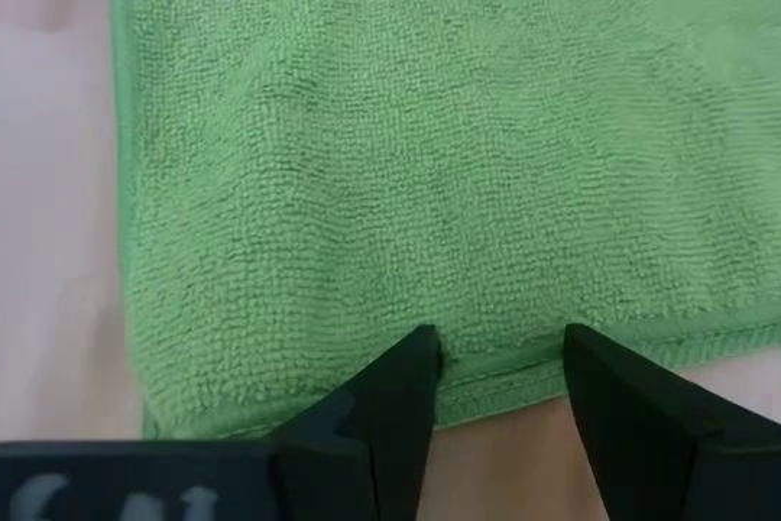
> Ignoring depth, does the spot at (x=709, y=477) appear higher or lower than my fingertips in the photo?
lower
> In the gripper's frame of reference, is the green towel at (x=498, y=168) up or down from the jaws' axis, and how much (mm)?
up 38 mm
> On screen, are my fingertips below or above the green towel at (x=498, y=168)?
below
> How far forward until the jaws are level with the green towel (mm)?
22 mm
